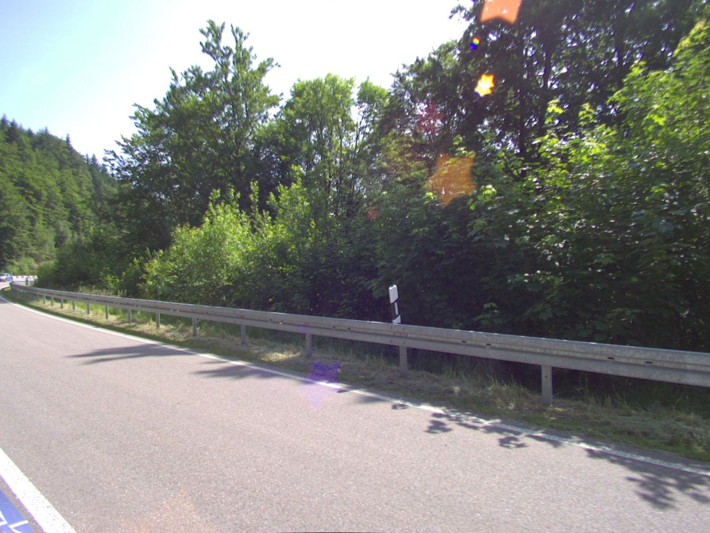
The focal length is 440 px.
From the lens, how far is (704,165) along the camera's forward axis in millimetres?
6654

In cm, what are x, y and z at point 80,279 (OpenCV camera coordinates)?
(-1856, 83, 2905)

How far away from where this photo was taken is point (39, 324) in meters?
13.5

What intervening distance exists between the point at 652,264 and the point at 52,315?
63.0ft

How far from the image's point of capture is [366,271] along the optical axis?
12247mm

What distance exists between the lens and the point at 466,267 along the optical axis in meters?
8.16

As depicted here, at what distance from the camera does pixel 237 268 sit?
15.3 meters

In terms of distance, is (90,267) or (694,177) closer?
(694,177)

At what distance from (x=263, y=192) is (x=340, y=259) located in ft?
67.4

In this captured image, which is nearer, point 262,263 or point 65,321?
point 262,263

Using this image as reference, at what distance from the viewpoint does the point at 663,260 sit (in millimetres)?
6916

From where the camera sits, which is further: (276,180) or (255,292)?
(276,180)

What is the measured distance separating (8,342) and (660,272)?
12441mm

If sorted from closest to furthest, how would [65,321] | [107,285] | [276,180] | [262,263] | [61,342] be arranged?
[61,342]
[262,263]
[65,321]
[107,285]
[276,180]

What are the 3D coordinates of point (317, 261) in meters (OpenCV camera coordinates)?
(-1.01, -0.12, 11.70)

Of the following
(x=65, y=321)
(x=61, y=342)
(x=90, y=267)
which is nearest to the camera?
(x=61, y=342)

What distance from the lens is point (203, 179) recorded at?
32.7 metres

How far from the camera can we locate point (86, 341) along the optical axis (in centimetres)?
997

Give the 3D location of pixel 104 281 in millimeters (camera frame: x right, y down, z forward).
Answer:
(-15714, 906, 27103)

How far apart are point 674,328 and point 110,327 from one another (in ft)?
43.9

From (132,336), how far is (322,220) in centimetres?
610

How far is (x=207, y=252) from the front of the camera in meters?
15.1

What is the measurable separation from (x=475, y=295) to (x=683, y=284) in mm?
3064
